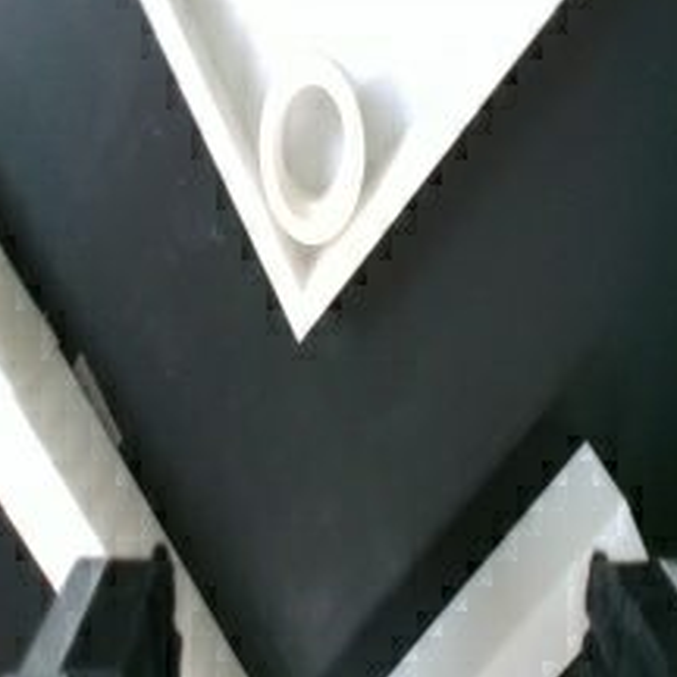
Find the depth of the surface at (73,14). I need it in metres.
0.187 m
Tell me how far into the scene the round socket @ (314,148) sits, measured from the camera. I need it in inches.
7.7 in
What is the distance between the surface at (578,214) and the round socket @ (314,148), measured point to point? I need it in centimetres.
10.9 cm
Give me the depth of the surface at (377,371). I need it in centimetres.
21.2 cm
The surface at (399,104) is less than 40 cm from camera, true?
Yes
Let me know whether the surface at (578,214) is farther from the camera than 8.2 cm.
Yes
